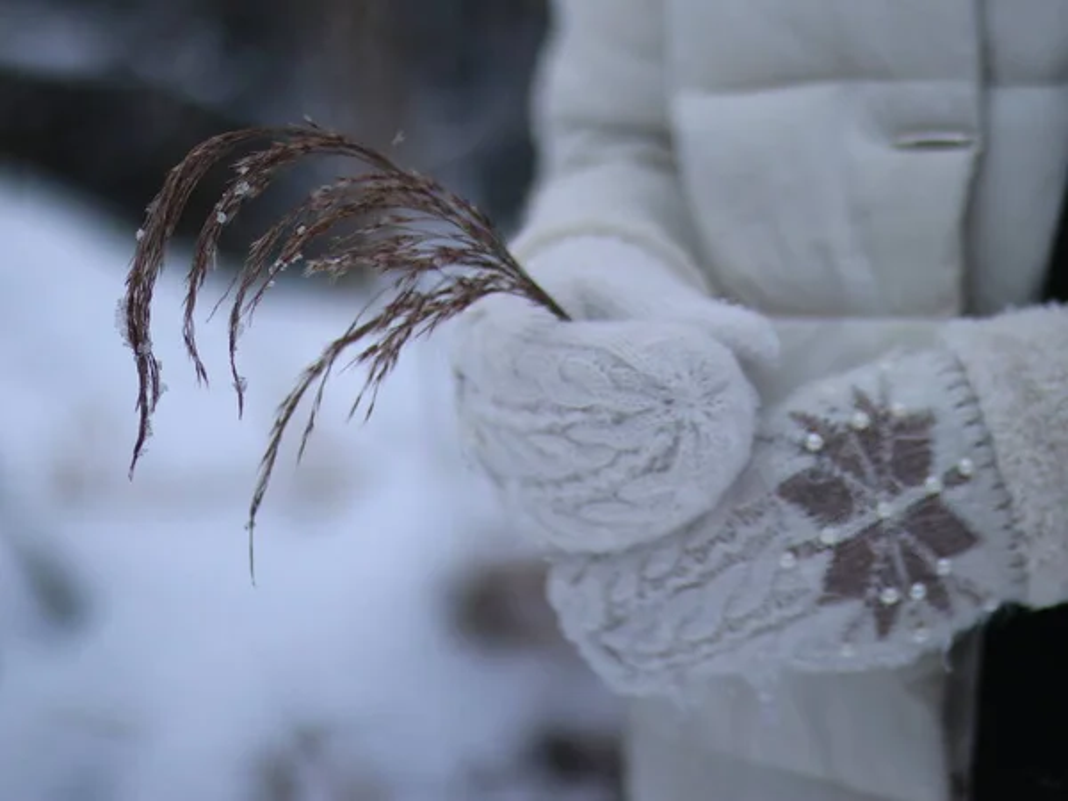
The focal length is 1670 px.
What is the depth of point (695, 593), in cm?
73.5
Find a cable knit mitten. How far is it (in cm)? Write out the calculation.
Position in the image: (817, 543)
Edge pixels: (586, 654), (992, 458)
Size in the image = √((992 − 586)² + (654 − 458)²) = 451 px
True size ≈ 19.4 cm
Distance from the camera = focal length × true size ÷ size in the image = 1670 × 19.4 ÷ 451 = 71.8 cm
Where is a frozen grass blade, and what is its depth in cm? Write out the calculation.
Position in the image: (353, 235)
Edge pixels: (125, 296), (499, 235)
Size in the image = √((499 − 125)² + (296 − 235)²) = 379 px
True size ≈ 14.1 cm
Distance from the camera = focal length × true size ÷ size in the image = 1670 × 14.1 ÷ 379 = 62.1 cm
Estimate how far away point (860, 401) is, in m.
0.717
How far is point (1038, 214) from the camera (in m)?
0.762
